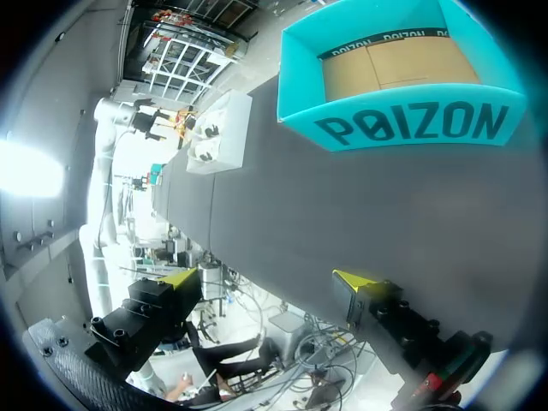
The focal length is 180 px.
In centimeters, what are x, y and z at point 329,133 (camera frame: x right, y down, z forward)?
(10.1, -12.4, 27.0)

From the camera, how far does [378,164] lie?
281mm

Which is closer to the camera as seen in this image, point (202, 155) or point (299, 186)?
point (299, 186)

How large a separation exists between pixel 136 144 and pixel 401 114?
5.144 meters

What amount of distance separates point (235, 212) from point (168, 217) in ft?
4.540

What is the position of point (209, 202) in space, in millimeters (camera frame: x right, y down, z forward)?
(-276, -24, 819)

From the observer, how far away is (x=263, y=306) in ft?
5.311

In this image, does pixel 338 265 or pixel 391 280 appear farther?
pixel 338 265

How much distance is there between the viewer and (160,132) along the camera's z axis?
3.989 m

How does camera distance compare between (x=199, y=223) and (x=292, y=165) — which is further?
(x=199, y=223)

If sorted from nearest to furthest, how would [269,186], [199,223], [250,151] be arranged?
[269,186] < [250,151] < [199,223]

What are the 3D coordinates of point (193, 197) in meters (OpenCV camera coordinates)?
(-0.438, -0.061, 1.007)

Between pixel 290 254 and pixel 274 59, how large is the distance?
2539mm

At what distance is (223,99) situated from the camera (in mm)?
620

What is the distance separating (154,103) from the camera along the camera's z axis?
3.611 meters

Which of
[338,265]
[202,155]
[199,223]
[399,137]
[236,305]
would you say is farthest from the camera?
[236,305]

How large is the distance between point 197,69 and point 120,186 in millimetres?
3645

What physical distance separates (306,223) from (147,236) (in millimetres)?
4666

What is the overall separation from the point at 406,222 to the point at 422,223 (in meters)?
0.031

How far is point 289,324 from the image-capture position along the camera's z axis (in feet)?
3.391

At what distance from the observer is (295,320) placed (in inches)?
42.45

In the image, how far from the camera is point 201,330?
8.359 ft

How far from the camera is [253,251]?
21.46 inches
